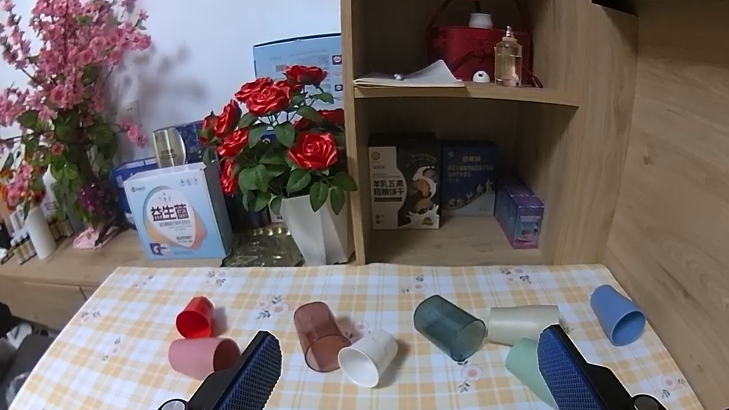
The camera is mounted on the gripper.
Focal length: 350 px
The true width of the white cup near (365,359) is 56 mm.
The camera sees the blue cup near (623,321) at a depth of 507 mm.
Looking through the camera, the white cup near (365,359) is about 456 mm away.
